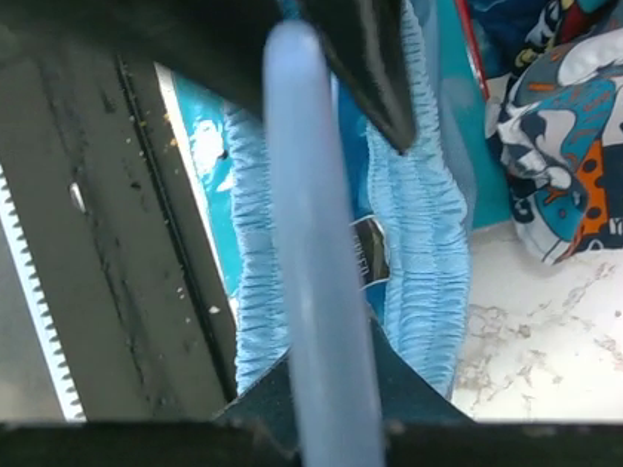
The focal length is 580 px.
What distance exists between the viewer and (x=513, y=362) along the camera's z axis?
0.479 metres

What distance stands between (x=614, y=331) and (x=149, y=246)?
0.400 m

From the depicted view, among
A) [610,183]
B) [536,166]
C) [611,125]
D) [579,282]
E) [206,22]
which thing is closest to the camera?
[206,22]

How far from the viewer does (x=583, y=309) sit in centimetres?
47.9

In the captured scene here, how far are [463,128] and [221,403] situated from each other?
0.299 metres

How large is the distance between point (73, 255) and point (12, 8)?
433 mm

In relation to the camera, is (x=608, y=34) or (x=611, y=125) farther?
(x=611, y=125)

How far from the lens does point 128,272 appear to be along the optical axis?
19.24 inches

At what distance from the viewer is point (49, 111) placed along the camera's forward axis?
49.4 centimetres

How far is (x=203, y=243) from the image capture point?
498mm

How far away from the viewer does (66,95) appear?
1.622 ft

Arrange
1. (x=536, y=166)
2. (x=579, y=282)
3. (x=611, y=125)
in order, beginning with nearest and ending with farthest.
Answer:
1. (x=536, y=166)
2. (x=611, y=125)
3. (x=579, y=282)

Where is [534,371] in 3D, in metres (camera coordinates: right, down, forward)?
(0.189, 0.117, 0.479)

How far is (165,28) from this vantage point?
0.321ft

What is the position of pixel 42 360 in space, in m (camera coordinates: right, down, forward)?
(-0.221, 0.105, 0.490)

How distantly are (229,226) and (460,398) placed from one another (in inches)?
9.41

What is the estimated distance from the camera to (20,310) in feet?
1.614

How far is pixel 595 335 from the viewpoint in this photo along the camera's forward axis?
1.568ft

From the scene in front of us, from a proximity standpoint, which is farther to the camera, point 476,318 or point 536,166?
point 476,318

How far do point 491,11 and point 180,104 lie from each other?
0.248 metres

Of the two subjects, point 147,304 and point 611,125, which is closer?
point 611,125

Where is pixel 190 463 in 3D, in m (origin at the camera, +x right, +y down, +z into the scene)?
(-0.007, 0.013, 0.034)

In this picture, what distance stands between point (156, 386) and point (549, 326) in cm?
33.2
